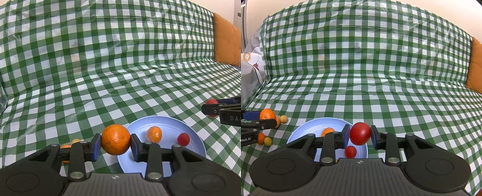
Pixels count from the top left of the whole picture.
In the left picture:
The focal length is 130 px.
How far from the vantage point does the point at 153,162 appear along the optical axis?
71mm

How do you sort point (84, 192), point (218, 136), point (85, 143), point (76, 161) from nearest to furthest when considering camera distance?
point (84, 192) → point (76, 161) → point (85, 143) → point (218, 136)

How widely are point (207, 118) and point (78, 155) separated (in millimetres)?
418

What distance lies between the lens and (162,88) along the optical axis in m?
0.476

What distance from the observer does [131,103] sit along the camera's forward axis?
40.8 cm

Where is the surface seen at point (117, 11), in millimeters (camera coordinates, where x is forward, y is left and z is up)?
(495, 8, 381)

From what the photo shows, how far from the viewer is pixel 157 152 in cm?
8.3

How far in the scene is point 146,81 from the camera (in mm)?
512

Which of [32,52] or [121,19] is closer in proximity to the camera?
[32,52]

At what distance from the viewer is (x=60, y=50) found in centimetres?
45.5

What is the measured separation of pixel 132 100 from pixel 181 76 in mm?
328

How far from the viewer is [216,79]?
59.3cm

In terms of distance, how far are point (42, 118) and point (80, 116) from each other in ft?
0.397

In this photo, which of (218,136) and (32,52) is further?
(32,52)

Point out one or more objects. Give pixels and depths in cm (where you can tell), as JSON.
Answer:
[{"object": "green-and-white checked cloth", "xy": [102, 56], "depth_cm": 54.4}, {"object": "orange cushion", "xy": [226, 41]}, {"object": "small red tomato", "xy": [183, 139], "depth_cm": 27.0}]

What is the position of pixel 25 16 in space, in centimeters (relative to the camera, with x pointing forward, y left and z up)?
(33.9, 36.7, 32.7)

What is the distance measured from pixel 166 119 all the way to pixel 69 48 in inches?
16.98

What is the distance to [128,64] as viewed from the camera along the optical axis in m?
0.614
